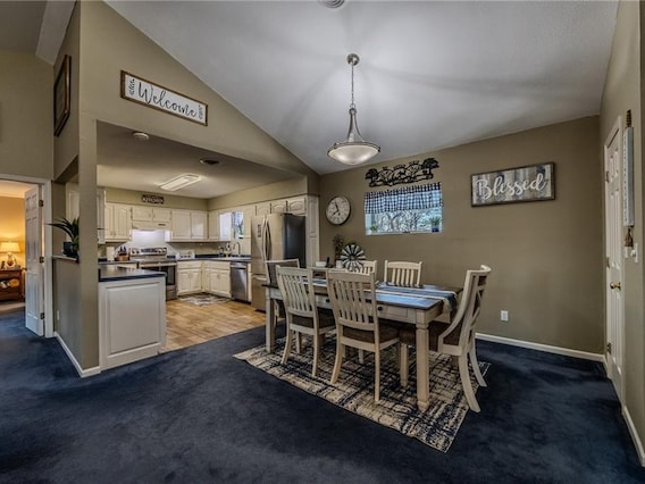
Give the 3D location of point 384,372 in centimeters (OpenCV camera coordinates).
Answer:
(59, 124, 280)

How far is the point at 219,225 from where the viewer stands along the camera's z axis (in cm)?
722

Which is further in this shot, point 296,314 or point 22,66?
point 22,66

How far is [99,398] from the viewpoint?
2327mm

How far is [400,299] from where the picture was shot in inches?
93.5

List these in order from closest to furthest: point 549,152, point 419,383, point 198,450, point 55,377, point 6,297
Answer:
point 198,450
point 419,383
point 55,377
point 549,152
point 6,297

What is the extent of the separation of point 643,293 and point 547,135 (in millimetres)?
2245

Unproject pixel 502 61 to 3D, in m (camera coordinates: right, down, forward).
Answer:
(1.59, -1.59, 2.62)

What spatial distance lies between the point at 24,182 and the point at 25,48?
1.60 metres

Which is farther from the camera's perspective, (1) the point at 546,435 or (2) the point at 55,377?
(2) the point at 55,377

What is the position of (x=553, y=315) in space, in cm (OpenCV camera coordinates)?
(251, 79, 323)

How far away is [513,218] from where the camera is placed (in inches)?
136

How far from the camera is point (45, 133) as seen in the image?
3726 mm

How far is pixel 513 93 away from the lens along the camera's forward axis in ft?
9.64

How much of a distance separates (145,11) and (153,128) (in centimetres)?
107

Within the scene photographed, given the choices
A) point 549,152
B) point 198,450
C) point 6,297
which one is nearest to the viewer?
point 198,450

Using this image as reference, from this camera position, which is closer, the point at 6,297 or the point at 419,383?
the point at 419,383

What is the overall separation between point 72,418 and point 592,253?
477 centimetres

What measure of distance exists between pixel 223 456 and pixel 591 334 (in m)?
3.59

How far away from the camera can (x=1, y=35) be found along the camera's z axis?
319 cm

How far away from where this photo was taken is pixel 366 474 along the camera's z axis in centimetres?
158

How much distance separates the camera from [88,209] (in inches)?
105

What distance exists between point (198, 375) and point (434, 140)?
12.6 feet
